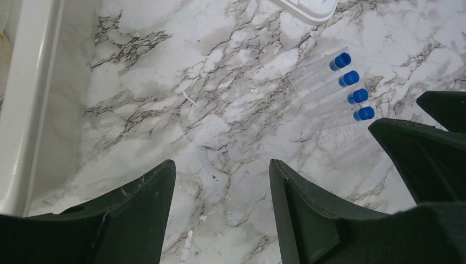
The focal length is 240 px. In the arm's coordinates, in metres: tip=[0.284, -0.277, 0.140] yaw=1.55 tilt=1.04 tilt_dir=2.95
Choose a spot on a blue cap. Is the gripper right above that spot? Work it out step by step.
Blue cap: at (358, 96)
Going straight down, the gripper lands at: (197, 167)
Gap right in the image ≈ 0.143 m
Gap up in the image ≈ 0.067 m
Image right, in the arm's axes = (cos(yaw), sin(yaw)) = (cos(1.55), sin(1.55)) = (0.021, 1.000)
Image up, in the arm's axes = (-sin(yaw), cos(yaw)) = (-1.000, 0.021)
Move = gap right × image right + gap up × image up = 0.143 × (0.021, 1.000) + 0.067 × (-1.000, 0.021) = (-0.064, 0.144) m
Target = tip + move = (0.284, -0.277) + (-0.064, 0.144) = (0.220, -0.133) m
Length of the move = √((-0.064)² + 0.144²) = 0.158 m
Lined up (within 0.02 m)? 0.158 ≥ 0.02, so no
